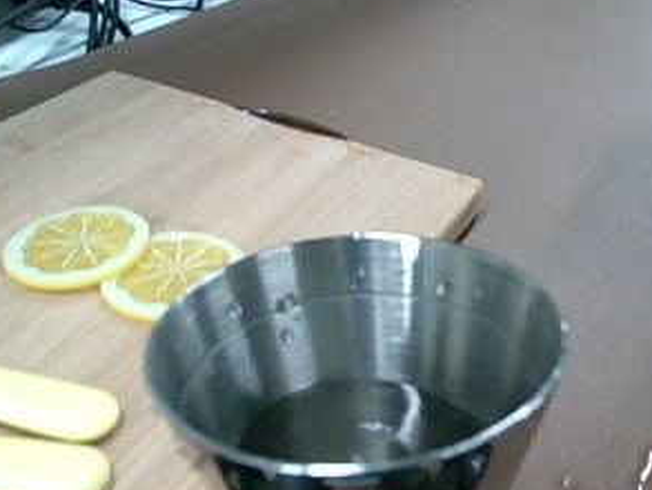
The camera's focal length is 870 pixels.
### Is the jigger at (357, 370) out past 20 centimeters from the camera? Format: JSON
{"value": false}

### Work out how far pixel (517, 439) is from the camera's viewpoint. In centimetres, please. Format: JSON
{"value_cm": 9.3}

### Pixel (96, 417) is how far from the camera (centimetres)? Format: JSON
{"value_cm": 29.3}

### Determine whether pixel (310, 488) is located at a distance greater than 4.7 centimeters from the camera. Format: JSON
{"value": true}

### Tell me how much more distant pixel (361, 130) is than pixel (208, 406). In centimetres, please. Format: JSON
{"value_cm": 41.8}

